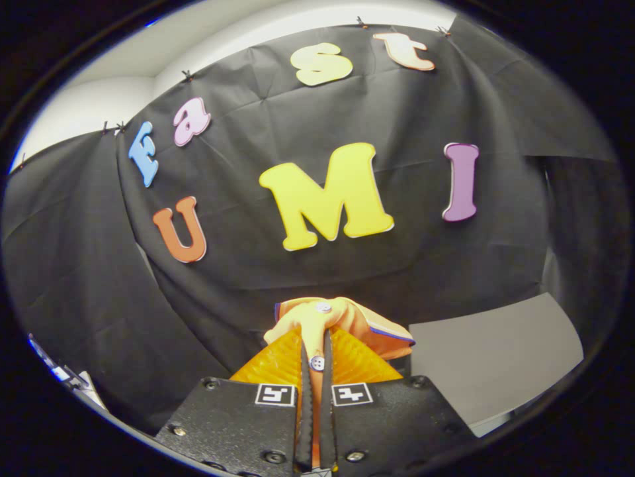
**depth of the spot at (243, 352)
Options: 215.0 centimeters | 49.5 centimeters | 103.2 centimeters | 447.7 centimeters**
103.2 centimeters

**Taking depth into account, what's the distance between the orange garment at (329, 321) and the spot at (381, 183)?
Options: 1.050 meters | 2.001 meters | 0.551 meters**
0.551 meters

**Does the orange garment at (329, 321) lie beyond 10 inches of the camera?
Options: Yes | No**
No

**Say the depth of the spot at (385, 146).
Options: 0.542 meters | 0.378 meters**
0.542 meters

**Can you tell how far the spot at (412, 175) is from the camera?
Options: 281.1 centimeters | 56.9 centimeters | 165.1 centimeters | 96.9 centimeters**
56.9 centimeters

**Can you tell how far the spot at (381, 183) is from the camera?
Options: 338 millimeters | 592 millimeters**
592 millimeters

